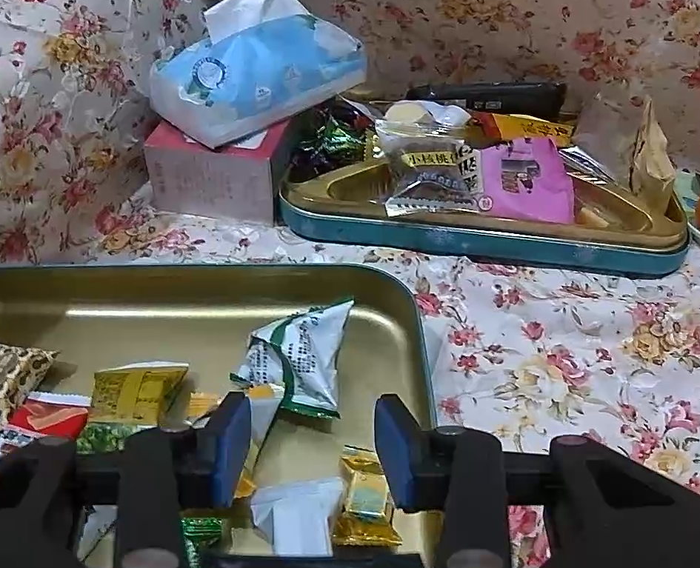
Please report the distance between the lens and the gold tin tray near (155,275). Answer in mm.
311
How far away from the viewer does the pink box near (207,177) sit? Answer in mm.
380
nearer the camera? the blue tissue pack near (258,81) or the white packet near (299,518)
white packet
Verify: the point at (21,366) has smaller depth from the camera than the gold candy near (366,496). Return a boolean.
False
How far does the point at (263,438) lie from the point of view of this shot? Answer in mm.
251
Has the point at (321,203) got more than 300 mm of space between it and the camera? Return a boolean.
True
